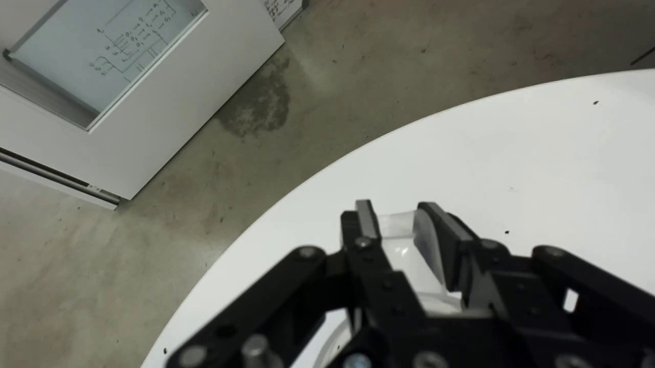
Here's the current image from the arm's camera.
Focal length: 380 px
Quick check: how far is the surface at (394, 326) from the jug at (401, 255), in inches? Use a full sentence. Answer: The surface at (394, 326) and the jug at (401, 255) are 3.3 in apart.
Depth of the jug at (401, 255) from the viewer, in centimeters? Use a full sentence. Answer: The jug at (401, 255) has a depth from the camera of 16.7 cm.
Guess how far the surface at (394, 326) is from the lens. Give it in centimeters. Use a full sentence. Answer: The depth of the surface at (394, 326) is 8.4 cm.
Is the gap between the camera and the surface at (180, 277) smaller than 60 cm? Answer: no
